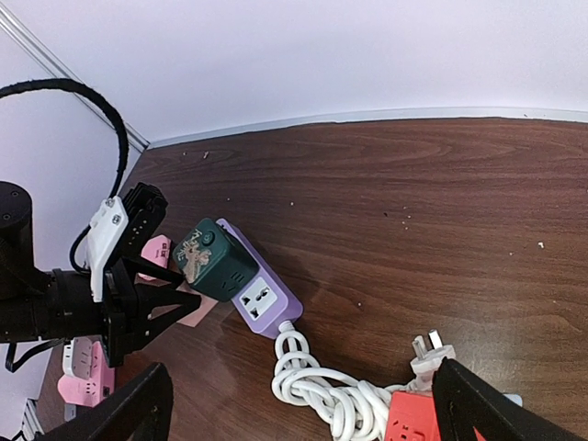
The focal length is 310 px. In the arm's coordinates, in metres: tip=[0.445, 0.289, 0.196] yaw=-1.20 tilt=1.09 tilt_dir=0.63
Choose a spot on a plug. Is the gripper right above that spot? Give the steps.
Plug: pixel (427, 360)
Where the gripper would land: (389, 394)
Error right in the image ≈ 0.031 m
Error up in the image ≈ 0.021 m
Image right, in the arm's axes = (cos(yaw), sin(yaw)) = (cos(-1.20), sin(-1.20)) = (0.362, -0.932)
Image up, in the arm's axes = (-sin(yaw), cos(yaw)) = (0.932, 0.362)
Move = error right × image right + error up × image up = 0.031 × (0.362, -0.932) + 0.021 × (0.932, 0.362) = (0.031, -0.021) m
New position = tip + move = (0.445, 0.289) + (0.031, -0.021) = (0.476, 0.268) m
Length of the move = √(0.031² + (-0.021)²) = 0.037 m
Lined up (within 0.02 m)? 0.037 ≥ 0.02, so no
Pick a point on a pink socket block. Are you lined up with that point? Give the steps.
Pink socket block: pixel (88, 392)
Where the gripper would land: (389, 394)
Error right in the image ≈ -0.422 m
Error up in the image ≈ -0.020 m
Image right, in the arm's axes = (cos(yaw), sin(yaw)) = (cos(-1.20), sin(-1.20)) = (0.362, -0.932)
Image up, in the arm's axes = (-sin(yaw), cos(yaw)) = (0.932, 0.362)
Move = error right × image right + error up × image up = -0.422 × (0.362, -0.932) + (-0.020) × (0.932, 0.362) = (-0.171, 0.386) m
New position = tip + move = (0.445, 0.289) + (-0.171, 0.386) = (0.274, 0.675) m
Length of the move = √((-0.171)² + 0.386²) = 0.422 m
Lined up (within 0.02 m)? 0.422 ≥ 0.02, so no
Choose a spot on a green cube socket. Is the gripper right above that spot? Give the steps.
Green cube socket: pixel (217, 265)
Where the gripper would land: (389, 394)
Error right in the image ≈ -0.127 m
Error up in the image ≈ 0.114 m
Image right, in the arm's axes = (cos(yaw), sin(yaw)) = (cos(-1.20), sin(-1.20)) = (0.362, -0.932)
Image up, in the arm's axes = (-sin(yaw), cos(yaw)) = (0.932, 0.362)
Move = error right × image right + error up × image up = -0.127 × (0.362, -0.932) + 0.114 × (0.932, 0.362) = (0.060, 0.160) m
New position = tip + move = (0.445, 0.289) + (0.060, 0.160) = (0.505, 0.449) m
Length of the move = √(0.060² + 0.160²) = 0.171 m
Lined up (within 0.02 m)? 0.171 ≥ 0.02, so no
